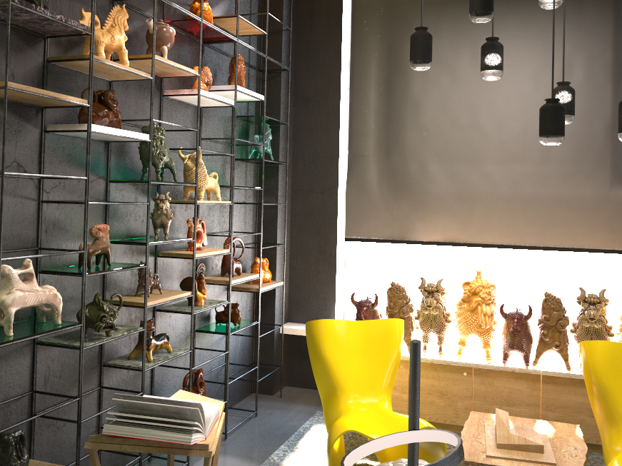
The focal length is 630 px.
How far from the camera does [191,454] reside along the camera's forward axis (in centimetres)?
281

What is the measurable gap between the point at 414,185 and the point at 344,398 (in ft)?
6.47

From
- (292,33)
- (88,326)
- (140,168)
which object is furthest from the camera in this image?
(292,33)

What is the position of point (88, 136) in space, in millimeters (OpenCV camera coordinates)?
(-1029, -446, 2904)

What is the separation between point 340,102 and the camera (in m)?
5.43

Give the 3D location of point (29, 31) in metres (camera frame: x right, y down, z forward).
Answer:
(-1.30, -0.93, 2.87)

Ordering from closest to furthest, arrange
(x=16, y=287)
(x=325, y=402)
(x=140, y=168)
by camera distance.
(x=16, y=287)
(x=140, y=168)
(x=325, y=402)

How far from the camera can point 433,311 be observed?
4.57 m

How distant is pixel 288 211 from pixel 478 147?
171 cm

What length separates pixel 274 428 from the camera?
466 centimetres

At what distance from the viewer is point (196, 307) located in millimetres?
4068

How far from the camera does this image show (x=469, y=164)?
5.08m

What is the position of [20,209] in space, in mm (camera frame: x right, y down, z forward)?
(-1330, -109, 2907)

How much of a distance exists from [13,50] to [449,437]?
8.60 feet

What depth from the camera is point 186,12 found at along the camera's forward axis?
3.63 meters

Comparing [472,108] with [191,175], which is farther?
[472,108]

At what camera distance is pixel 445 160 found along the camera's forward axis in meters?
5.14

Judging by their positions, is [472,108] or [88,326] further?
[472,108]

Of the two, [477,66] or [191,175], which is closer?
[191,175]

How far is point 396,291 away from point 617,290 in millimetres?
1831

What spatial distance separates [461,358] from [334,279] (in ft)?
4.40

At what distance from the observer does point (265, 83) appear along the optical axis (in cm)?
475

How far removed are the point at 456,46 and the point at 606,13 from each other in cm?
114
